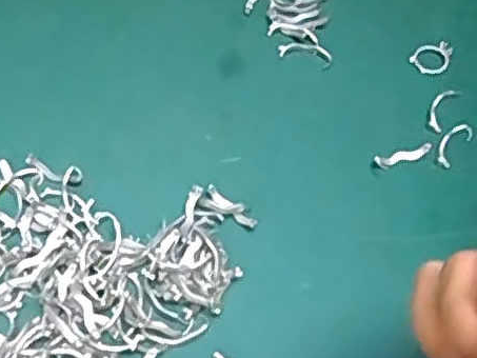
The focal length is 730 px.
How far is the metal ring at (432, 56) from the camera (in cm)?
45.0
